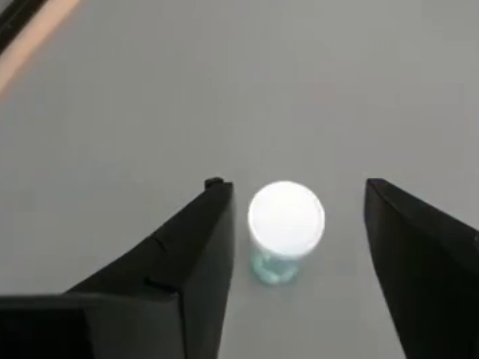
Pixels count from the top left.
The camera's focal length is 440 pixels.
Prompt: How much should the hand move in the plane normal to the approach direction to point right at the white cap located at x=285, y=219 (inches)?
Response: In the end effector's frame, pointing the fingers straight at the white cap located at x=285, y=219 calls for a shift of 0.2 in to the left and 1.3 in down.

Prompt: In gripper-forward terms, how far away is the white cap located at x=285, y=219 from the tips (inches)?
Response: Measured along the approach axis, the fingertips are short of the white cap located at x=285, y=219 by 1.9 in.

